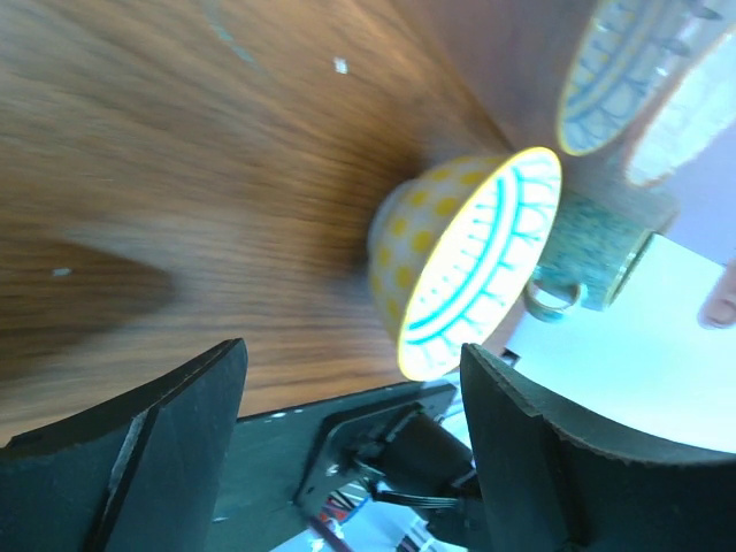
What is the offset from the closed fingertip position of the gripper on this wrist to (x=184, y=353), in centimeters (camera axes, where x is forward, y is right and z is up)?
(2.3, -6.5, -0.4)

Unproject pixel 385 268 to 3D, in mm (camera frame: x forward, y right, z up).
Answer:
(191, 4, 5)

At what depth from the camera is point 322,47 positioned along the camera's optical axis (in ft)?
0.491

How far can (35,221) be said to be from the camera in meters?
0.112

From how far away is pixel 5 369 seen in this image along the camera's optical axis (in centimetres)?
12.5

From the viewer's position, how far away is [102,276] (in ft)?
0.435

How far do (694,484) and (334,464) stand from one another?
0.291 meters

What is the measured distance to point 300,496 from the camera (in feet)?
0.959

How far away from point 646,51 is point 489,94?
7.3cm

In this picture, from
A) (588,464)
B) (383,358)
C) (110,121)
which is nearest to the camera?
(588,464)

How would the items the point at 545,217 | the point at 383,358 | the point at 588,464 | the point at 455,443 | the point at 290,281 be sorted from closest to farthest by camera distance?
the point at 588,464, the point at 290,281, the point at 545,217, the point at 383,358, the point at 455,443

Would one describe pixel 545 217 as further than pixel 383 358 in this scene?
No

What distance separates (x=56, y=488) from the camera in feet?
0.196

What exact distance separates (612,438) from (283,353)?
168mm

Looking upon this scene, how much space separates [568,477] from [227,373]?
0.312ft

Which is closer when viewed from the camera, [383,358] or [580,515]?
[580,515]

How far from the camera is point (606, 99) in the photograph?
8.70 inches

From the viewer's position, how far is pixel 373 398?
1.053ft

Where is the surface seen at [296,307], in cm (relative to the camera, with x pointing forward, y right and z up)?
(20.8, -3.7, -1.3)

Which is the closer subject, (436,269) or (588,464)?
(588,464)

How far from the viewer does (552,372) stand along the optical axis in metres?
0.582

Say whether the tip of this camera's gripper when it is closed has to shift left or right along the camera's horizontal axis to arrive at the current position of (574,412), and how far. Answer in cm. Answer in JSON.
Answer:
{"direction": "right", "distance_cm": 4.7}

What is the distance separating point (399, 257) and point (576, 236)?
0.750ft

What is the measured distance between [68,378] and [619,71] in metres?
0.261

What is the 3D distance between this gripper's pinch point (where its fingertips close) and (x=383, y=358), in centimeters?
16.0

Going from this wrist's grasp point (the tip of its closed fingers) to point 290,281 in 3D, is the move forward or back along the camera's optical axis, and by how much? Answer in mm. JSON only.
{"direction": "forward", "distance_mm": 48}

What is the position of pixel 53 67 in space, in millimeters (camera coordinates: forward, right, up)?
(100, -73, 48)
